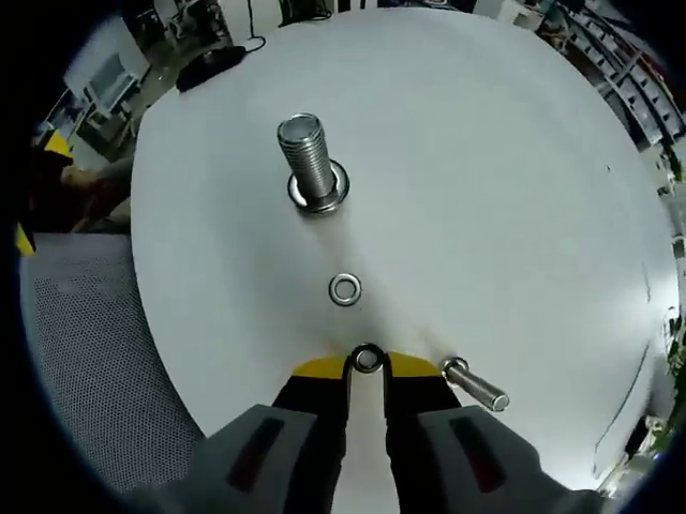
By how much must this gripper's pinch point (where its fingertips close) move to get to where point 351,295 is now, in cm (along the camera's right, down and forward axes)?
(-1.6, -3.2, 0.3)

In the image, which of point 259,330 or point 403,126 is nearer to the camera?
point 259,330

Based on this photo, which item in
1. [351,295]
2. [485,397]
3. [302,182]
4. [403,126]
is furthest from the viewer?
[403,126]

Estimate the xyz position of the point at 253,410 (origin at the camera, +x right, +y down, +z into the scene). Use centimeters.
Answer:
(-3.4, 4.9, 5.4)

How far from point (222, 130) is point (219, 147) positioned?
0.075ft

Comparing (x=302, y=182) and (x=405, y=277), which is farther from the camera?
(x=405, y=277)

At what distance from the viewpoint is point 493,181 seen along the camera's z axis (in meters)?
0.15

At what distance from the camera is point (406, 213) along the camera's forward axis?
0.461 feet

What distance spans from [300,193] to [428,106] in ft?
0.46

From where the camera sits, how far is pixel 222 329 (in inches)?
4.93

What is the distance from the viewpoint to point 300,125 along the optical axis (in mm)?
77

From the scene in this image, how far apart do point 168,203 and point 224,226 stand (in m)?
0.08

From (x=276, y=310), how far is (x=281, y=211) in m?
0.06

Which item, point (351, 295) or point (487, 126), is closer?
point (351, 295)

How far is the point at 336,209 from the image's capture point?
0.14 metres

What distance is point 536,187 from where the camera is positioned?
0.484ft

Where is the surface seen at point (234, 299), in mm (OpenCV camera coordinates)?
(-81, 28, 129)

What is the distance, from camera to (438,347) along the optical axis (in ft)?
0.41

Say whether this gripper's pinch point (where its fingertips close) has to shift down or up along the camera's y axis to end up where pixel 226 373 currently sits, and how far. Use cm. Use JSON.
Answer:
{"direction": "down", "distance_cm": 2.4}

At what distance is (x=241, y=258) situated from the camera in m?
0.14

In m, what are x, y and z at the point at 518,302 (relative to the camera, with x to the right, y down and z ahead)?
(0.112, 0.033, 0.129)

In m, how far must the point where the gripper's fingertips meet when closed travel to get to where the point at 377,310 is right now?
0.02

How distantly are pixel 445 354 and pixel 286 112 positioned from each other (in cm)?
22.1

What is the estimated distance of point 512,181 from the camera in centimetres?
14.8

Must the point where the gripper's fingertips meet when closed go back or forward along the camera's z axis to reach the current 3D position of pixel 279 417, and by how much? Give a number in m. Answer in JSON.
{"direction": "back", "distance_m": 0.075}

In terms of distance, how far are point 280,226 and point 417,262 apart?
89 mm

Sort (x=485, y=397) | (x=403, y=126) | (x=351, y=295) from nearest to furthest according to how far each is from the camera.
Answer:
1. (x=485, y=397)
2. (x=351, y=295)
3. (x=403, y=126)
